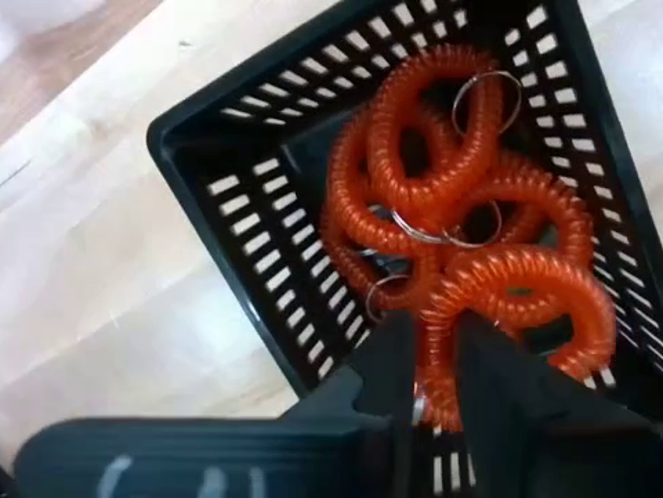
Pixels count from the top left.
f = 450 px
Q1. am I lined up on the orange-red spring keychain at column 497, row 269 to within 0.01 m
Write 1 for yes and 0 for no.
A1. 0

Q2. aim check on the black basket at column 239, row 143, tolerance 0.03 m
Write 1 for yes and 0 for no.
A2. 0

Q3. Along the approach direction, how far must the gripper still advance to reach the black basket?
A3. Approx. 0.053 m.

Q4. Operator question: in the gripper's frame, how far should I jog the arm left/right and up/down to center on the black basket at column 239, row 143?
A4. 0.062 m left and 0.039 m up.

